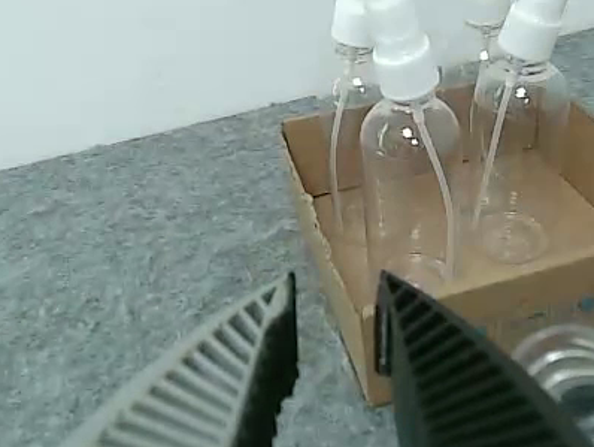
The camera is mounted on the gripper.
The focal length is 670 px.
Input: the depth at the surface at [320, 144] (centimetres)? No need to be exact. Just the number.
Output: 37
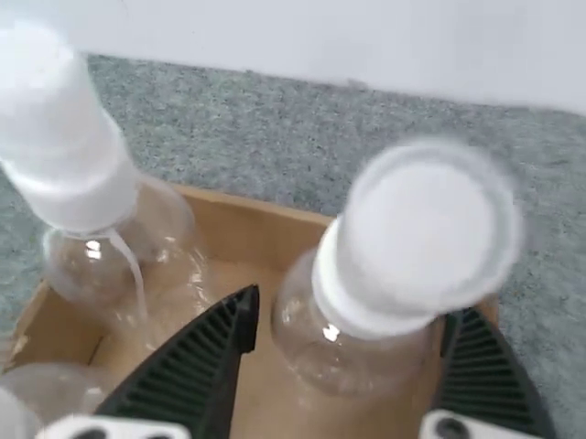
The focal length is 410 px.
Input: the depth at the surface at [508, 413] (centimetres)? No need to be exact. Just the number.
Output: 8
